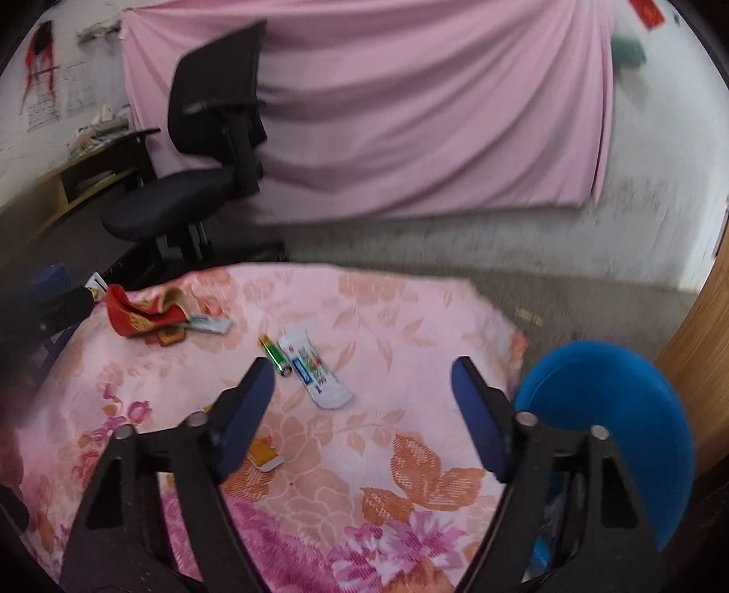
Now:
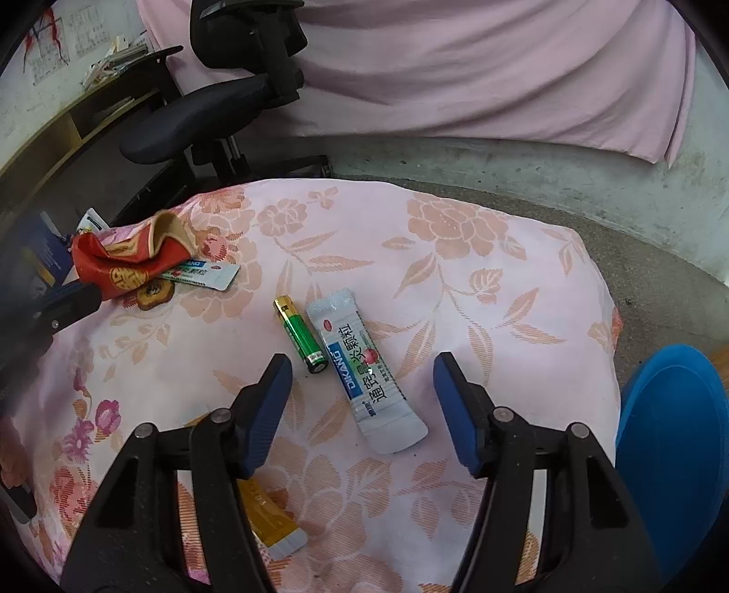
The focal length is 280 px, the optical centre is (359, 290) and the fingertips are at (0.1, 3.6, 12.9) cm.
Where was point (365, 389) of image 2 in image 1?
[315, 379]
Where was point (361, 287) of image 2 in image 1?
[310, 326]
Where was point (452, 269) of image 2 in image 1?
[366, 312]
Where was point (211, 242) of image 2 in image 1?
[210, 305]
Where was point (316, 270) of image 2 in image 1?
[282, 319]
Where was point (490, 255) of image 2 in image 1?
[391, 301]
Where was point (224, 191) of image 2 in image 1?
[213, 270]
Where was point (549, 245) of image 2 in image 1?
[436, 290]
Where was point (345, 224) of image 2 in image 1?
[299, 292]
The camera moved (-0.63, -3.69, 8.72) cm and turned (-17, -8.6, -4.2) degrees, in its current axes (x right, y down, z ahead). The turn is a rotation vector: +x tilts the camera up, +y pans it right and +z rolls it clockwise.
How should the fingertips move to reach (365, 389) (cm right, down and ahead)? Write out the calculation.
Match in image 1: (315, 379)
Lens distortion: small
Corrected for the turn = (315, 379) rotated by (17, 8.6, 4.2) degrees = (356, 291)
Disparity in y = 291 − 389 = -98 px
Pixels from centre = 291 − 290 = 1 px
Depth = (focal length × move down − pixels from centre × move ahead) / disparity = (280 × (-3.69) − 1 × 8.72) / (-98) = (-1033.2 − 8.72) / (-98) = -1041.92 / (-98) = 10.6 cm
Right of the camera ≈ 0.3 cm
Down from the camera ≈ 3.9 cm
From the fingertips = (right, down, depth) − fingertips = (0.3, 3.9, 10.6) − (0.1, 3.6, 12.9) = (0.2, 0.3, -2.3) cm
Between the fingers? yes
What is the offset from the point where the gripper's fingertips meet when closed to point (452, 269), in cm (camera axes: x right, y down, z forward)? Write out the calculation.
Match in image 1: (366, 312)
Lens distortion: too large to triangulate
Depth ≈ 13.6 cm
Right of the camera ≈ 4.7 cm
Down from the camera ≈ -1.0 cm
From the fingertips = (right, down, depth) − fingertips = (4.7, -1.0, 13.6) − (0.1, 3.6, 12.9) = (4.6, -4.6, 0.7) cm
Between the fingers? no
